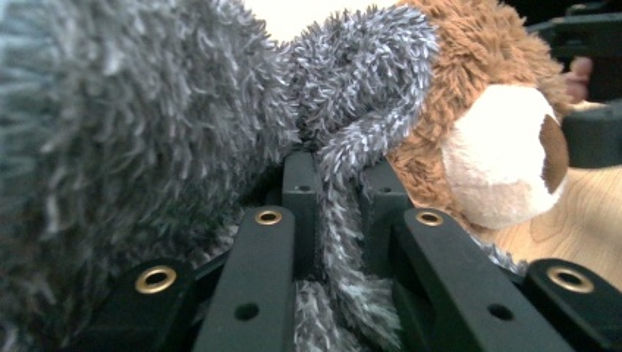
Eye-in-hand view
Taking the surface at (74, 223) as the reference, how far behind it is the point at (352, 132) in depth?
The camera's distance to the point at (352, 132) is greater than its distance to the surface at (74, 223) by 4.3 cm.
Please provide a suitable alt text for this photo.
A black robotic gripper is positioned around shaggy grey plush material, with a brown and white plush toy beside it.
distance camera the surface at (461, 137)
The estimated depth of the surface at (461, 137) from the camera is 14.4 cm.
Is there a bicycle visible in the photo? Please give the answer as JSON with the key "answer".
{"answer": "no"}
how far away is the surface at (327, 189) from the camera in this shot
The surface at (327, 189) has a depth from the camera of 9.3 cm.
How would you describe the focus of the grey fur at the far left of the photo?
The grey fur at the far left appears soft and somewhat blurred.
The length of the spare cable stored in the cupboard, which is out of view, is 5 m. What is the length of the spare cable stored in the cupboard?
The spare cable stored in the cupboard is 5 m long.
